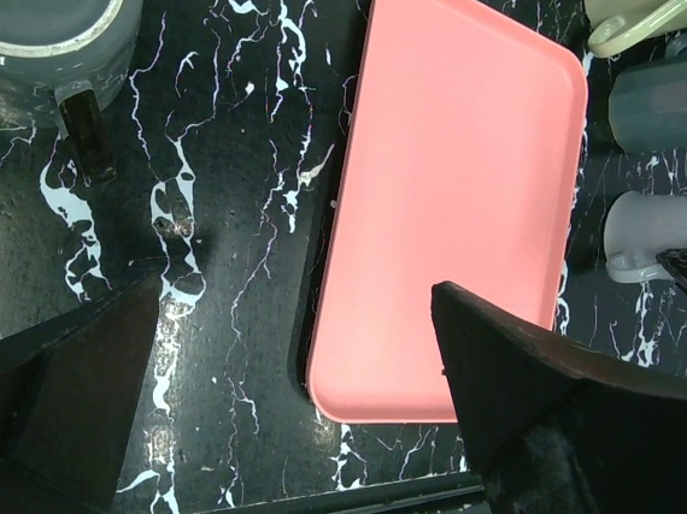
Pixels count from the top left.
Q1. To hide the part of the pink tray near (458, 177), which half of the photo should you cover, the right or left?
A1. Right.

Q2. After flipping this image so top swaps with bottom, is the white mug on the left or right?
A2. Right.

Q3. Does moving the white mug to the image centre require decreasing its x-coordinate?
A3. Yes.

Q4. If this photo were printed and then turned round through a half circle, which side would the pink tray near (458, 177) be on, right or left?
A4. Left.

